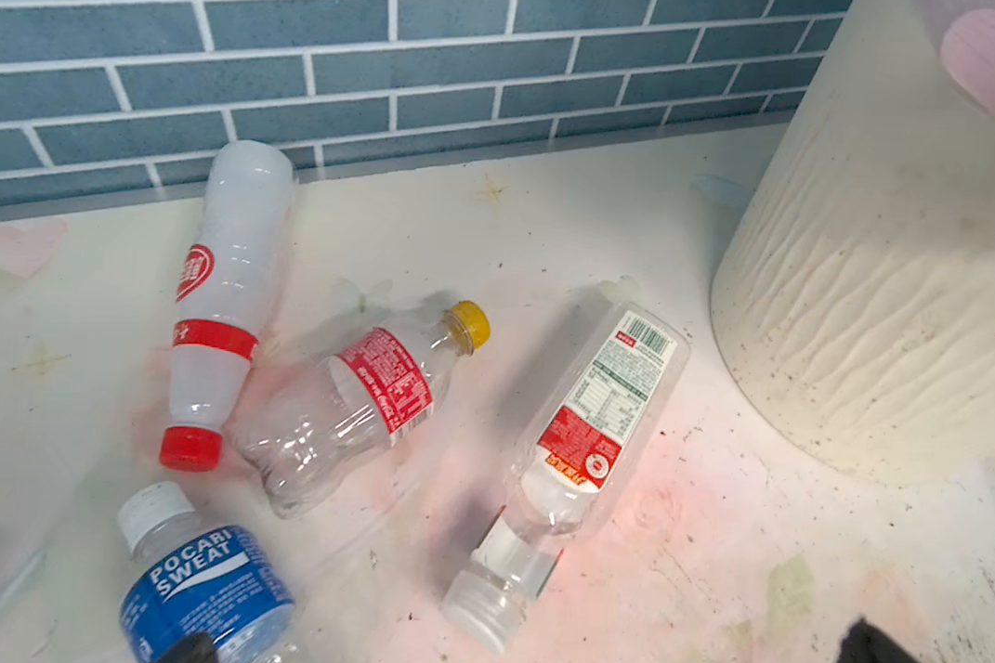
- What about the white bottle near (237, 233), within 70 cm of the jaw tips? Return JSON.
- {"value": true}
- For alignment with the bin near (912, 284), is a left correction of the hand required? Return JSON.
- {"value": false}
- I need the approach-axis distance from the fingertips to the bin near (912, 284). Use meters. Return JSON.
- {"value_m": 0.210}
